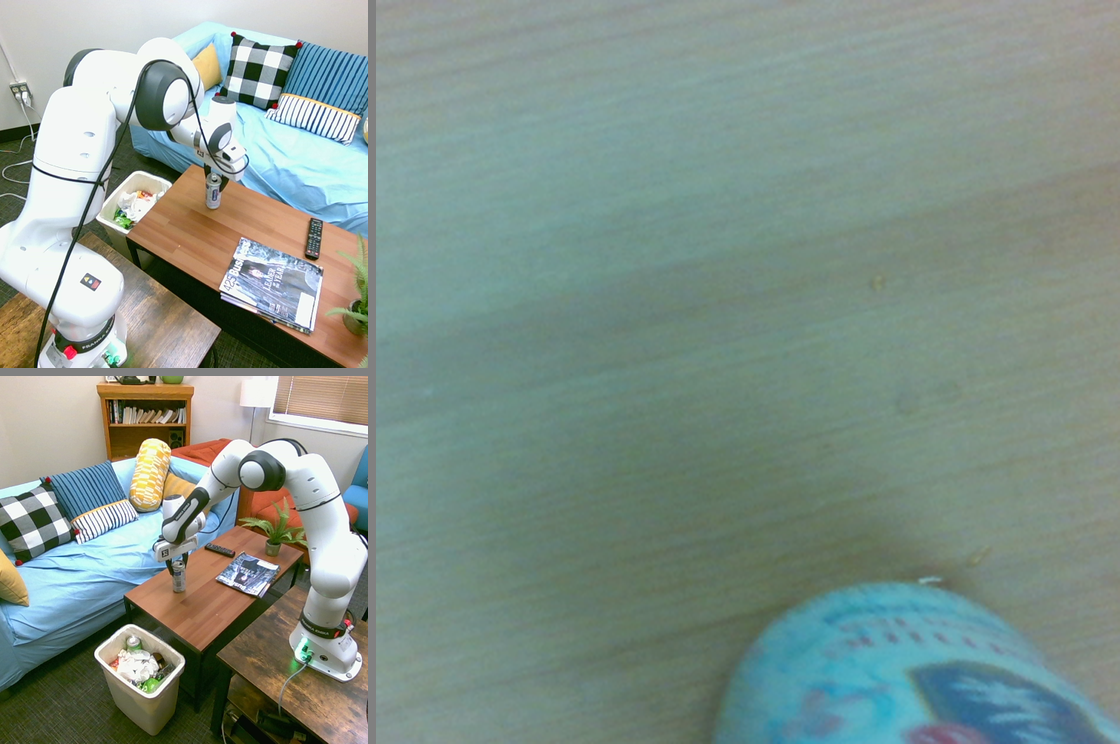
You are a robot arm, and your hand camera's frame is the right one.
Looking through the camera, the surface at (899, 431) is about 22 cm away.
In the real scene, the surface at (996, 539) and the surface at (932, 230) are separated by 5 cm, point to point.
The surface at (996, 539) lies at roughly 22 cm from the camera.
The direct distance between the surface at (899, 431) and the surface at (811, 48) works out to 6 cm.
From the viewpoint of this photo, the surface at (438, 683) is 21 cm away.
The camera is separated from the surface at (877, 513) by 22 cm.
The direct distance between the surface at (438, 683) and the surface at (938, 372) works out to 9 cm.
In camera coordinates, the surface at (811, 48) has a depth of 22 cm.
